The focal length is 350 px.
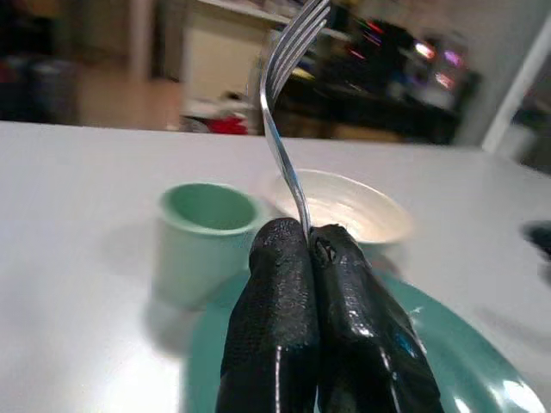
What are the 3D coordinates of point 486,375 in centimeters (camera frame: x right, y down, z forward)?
(15.3, 12.3, 25.7)

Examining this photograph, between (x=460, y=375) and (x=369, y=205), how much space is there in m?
0.215

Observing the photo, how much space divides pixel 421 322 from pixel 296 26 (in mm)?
270

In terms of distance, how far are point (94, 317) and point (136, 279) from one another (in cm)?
4.8

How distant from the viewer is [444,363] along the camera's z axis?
0.886 feet

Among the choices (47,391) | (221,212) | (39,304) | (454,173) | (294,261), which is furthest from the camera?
(454,173)

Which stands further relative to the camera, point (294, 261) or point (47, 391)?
point (47, 391)

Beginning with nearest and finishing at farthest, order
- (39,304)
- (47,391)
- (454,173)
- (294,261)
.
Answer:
(294,261), (47,391), (39,304), (454,173)

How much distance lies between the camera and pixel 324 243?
8.2 cm

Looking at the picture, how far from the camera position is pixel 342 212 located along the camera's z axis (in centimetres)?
43.6

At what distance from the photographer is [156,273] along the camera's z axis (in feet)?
0.983

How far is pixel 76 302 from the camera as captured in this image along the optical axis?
0.259 metres

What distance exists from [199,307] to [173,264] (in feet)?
0.132

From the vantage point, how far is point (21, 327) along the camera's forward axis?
0.763 ft

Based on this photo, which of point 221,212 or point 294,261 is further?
point 221,212

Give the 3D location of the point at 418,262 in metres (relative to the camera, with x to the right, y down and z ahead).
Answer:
(0.167, 0.066, 0.417)

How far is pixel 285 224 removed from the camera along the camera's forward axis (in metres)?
0.092

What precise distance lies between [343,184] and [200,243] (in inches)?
9.94

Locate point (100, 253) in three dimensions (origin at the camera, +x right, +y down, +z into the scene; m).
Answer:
(-0.157, 0.040, 0.308)

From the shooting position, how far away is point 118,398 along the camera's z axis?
20.7 cm

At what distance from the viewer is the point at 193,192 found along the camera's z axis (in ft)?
0.963

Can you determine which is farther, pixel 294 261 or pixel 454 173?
pixel 454 173

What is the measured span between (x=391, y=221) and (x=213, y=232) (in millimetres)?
237
